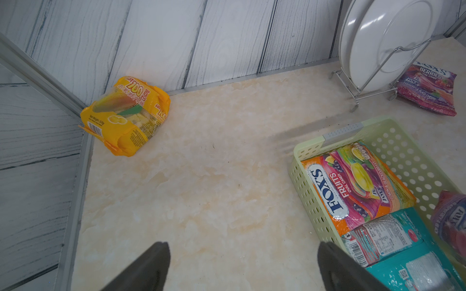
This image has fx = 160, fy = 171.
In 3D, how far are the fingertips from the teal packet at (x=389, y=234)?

~31.0 cm

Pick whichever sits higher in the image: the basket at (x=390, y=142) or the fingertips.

The basket at (x=390, y=142)

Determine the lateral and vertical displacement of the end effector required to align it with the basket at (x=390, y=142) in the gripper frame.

Right: 29.1 cm, down: 3.4 cm

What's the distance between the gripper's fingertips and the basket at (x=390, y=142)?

~36.9 cm

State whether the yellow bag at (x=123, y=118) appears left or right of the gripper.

Left

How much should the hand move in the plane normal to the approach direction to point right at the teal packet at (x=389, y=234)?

Right: 24.8 cm, down: 14.3 cm

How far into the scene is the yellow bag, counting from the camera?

~35.2 cm

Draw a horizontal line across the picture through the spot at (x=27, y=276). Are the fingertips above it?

Yes

